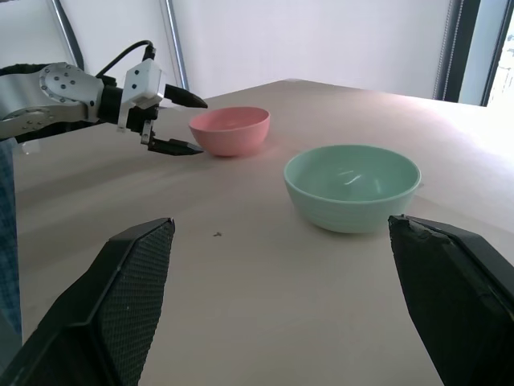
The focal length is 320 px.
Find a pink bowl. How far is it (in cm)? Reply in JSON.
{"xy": [229, 132], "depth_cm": 44.9}
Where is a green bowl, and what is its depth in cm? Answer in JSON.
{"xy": [347, 188], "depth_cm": 36.8}
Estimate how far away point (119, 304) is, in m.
0.064
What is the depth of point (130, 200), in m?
0.404
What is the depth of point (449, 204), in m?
0.339
